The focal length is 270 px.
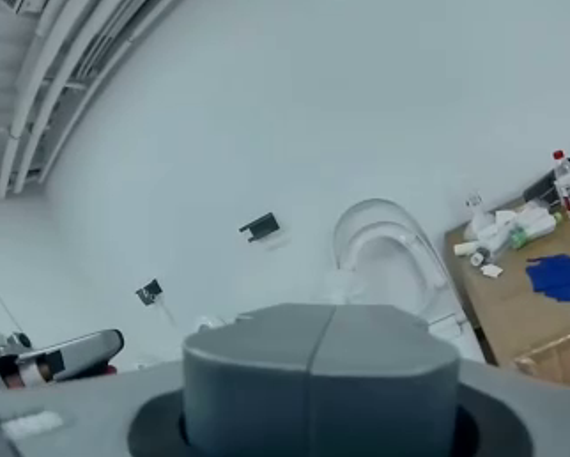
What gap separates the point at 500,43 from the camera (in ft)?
2.535

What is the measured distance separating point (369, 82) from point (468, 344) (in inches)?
44.41

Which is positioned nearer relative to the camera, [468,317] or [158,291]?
[468,317]

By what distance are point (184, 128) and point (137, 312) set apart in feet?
5.101

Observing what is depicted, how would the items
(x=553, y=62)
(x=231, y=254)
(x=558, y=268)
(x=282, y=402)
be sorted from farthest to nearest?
(x=231, y=254)
(x=553, y=62)
(x=558, y=268)
(x=282, y=402)

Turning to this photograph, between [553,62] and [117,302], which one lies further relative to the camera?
[117,302]

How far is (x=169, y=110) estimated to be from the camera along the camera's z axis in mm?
1527

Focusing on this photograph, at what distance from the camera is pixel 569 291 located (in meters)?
0.380

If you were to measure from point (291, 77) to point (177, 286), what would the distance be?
4.940ft

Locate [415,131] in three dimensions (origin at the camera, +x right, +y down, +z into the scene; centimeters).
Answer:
(56.2, -42.3, 103.4)

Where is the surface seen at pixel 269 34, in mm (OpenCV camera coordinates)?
(-103, -984, 1181)

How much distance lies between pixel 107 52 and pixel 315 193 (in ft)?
6.033

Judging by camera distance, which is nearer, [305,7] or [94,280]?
[305,7]

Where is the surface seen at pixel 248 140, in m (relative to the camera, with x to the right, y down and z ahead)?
(-0.197, -0.456, 1.362)

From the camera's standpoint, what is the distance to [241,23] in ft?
4.012

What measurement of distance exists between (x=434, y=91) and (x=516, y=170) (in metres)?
0.506

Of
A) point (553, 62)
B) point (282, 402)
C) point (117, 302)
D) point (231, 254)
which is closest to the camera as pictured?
point (282, 402)

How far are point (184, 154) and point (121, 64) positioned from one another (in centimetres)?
94.2

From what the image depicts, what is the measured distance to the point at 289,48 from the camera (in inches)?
45.76

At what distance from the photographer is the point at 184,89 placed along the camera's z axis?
1.450 m

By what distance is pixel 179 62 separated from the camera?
1425 mm

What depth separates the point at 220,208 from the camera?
1.524 m

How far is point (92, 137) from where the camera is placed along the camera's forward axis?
1889 millimetres
